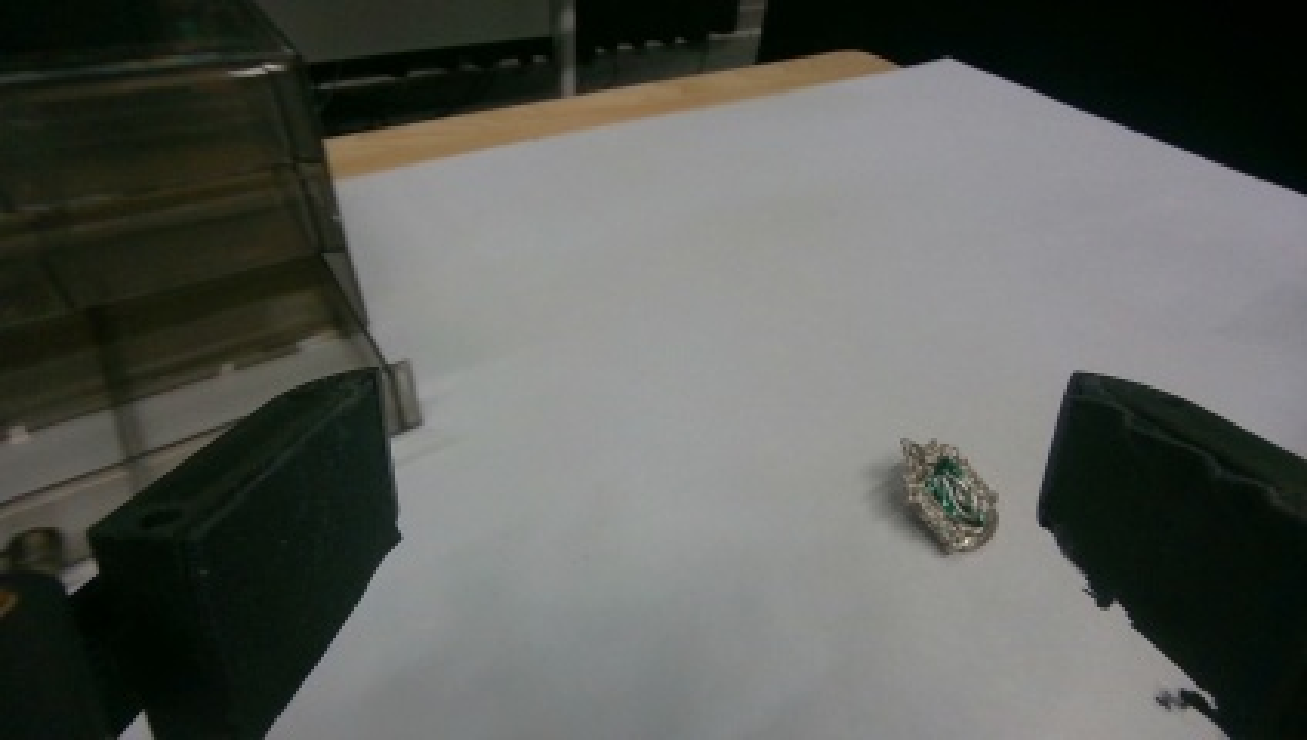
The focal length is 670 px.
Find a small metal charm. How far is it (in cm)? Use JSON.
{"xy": [950, 497], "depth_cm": 21.0}
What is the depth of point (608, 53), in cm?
217.9
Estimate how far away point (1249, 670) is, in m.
0.061
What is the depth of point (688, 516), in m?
0.208
